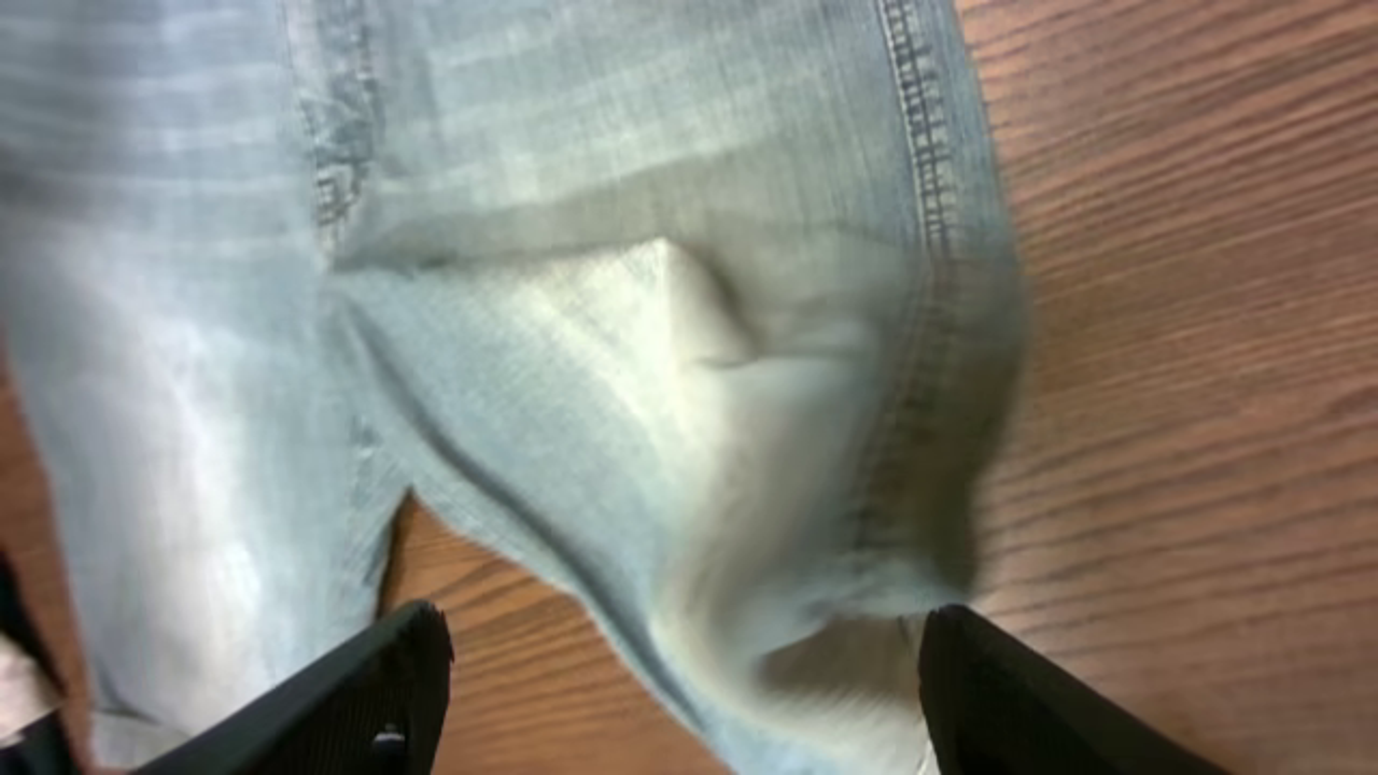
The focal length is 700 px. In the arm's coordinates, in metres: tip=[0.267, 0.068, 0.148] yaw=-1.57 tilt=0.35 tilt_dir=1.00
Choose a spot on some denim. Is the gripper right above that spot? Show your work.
Denim: pixel (547, 261)
Where the gripper would land: (819, 379)
Gap right in the picture ≈ -0.105 m
Gap up in the picture ≈ 0.038 m
Picture right, in the arm's axes = (cos(yaw), sin(yaw)) = (cos(-1.57), sin(-1.57)) = (0.001, -1.000)
Picture up, in the arm's axes = (-sin(yaw), cos(yaw)) = (1.000, 0.001)
Move = gap right * picture right + gap up * picture up = -0.105 * (0.001, -1.000) + 0.038 * (1.000, 0.001) = (0.038, 0.105) m
New position = tip + move = (0.267, 0.068) + (0.038, 0.105) = (0.305, 0.173) m
Length of the move = sqrt(0.038^2 + 0.105^2) = 0.112 m
Lined up (within 0.02 m)? 0.112 >= 0.02, so no
